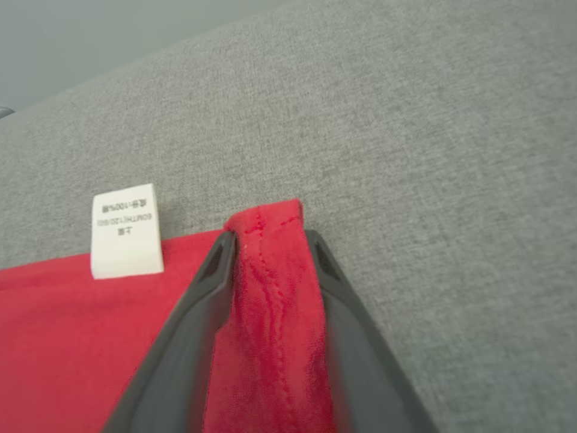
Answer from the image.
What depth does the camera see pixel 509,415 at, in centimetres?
7.2 centimetres.
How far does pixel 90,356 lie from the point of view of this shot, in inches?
3.7 inches.
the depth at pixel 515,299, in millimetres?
83 millimetres.
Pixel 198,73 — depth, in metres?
0.164 metres.
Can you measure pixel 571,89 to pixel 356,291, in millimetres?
110 millimetres.
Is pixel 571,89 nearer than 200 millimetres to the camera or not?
Yes.
